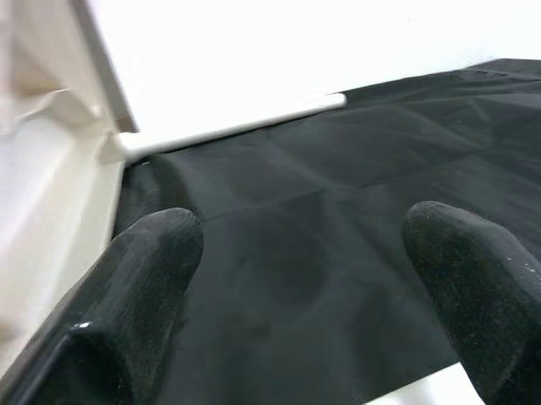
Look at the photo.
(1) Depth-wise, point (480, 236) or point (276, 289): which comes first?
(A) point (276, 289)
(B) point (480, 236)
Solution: B
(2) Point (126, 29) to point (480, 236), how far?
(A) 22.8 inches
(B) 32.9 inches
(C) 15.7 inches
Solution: A
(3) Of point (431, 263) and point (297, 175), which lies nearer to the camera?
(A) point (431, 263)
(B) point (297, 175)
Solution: A
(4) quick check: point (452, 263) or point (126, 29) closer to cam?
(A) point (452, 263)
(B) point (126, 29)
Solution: A
